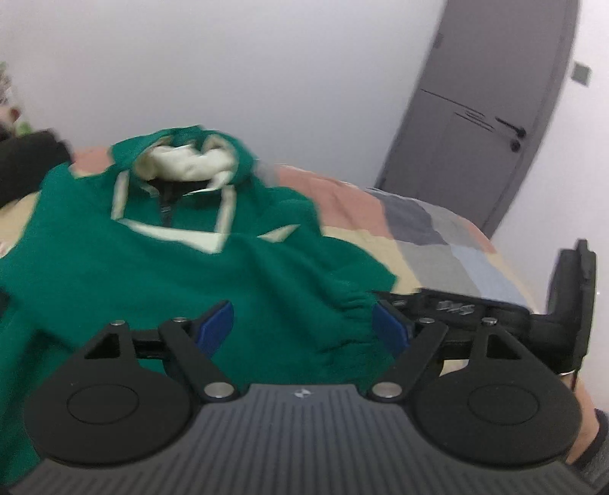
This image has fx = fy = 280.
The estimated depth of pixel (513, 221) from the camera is 920mm.
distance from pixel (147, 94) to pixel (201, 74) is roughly 305mm
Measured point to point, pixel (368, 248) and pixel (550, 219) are 827mm apart.
